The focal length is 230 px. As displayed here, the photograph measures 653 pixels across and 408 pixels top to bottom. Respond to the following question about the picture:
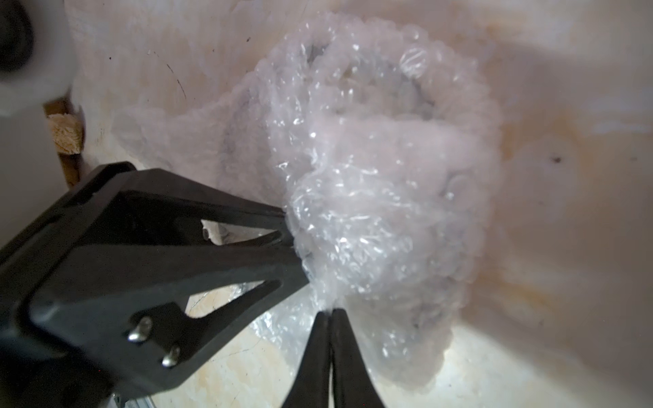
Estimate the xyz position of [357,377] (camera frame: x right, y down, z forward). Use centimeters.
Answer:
(0.9, 4.6, 6.4)

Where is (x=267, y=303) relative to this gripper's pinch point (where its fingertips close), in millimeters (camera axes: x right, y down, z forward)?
(-28, -7, 10)

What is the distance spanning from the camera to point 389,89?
0.273 feet

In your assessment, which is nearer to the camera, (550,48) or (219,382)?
(550,48)

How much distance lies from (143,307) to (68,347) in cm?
2.4

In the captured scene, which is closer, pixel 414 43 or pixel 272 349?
pixel 414 43

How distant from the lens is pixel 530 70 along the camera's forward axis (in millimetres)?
86

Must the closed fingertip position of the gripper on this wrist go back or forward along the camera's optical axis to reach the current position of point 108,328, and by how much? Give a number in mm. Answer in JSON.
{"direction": "back", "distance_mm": 24}

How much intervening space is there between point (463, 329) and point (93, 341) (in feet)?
0.459

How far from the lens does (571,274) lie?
0.084 meters

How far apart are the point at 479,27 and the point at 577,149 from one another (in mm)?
57

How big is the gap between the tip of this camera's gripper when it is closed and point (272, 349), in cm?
10.4

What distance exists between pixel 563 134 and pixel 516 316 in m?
0.068

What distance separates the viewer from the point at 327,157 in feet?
0.253

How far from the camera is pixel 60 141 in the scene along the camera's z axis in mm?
362

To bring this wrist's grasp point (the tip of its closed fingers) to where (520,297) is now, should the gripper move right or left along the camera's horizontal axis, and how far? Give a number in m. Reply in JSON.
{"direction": "right", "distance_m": 0.078}

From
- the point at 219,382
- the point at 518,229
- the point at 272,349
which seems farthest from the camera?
the point at 219,382

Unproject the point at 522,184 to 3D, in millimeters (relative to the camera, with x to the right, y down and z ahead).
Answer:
(77, -6, 89)

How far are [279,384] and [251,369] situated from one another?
31mm

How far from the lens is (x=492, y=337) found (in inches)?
3.88

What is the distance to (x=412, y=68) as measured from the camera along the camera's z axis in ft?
0.267

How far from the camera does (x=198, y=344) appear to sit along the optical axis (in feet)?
0.320

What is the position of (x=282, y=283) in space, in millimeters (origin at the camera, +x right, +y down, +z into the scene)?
(-19, 34, 101)

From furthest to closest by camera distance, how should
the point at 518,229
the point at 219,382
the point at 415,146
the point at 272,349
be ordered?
the point at 219,382 > the point at 272,349 > the point at 518,229 > the point at 415,146

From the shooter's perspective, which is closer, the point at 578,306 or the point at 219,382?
the point at 578,306

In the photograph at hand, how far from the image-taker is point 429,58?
81mm

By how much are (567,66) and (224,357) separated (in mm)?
280
